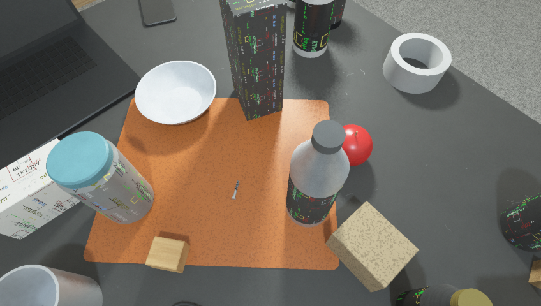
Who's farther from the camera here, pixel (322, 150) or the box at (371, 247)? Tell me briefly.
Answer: The more distant is the box at (371, 247).
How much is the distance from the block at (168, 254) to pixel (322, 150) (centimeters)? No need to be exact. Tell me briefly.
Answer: Somewhere around 25 cm.
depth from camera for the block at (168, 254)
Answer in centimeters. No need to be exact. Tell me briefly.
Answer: Estimated at 40 cm.
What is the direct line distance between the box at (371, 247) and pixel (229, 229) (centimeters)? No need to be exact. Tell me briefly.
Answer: Somewhere around 20 cm.
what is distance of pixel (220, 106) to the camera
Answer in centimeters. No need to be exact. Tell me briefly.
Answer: It's about 55 cm away.
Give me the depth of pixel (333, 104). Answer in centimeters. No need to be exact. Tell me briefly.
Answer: The depth is 55 cm.
